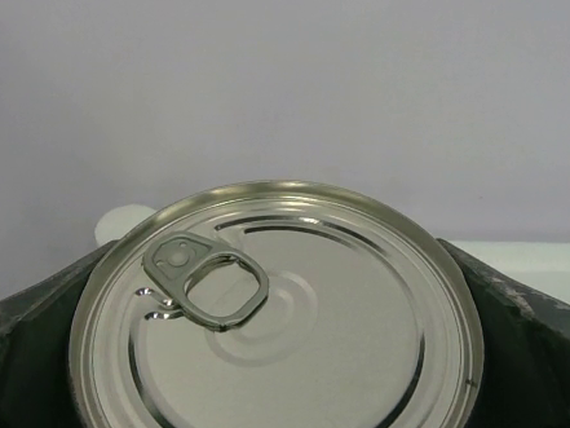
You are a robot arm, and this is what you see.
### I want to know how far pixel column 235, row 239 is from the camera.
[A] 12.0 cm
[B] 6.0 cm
A

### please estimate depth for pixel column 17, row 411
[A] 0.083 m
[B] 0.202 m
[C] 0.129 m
A

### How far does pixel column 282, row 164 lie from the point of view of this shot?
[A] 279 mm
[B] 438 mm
A

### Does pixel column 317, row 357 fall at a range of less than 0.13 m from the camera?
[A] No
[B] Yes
B

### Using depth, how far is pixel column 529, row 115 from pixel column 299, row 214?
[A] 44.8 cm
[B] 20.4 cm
B

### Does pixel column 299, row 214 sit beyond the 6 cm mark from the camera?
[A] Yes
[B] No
A

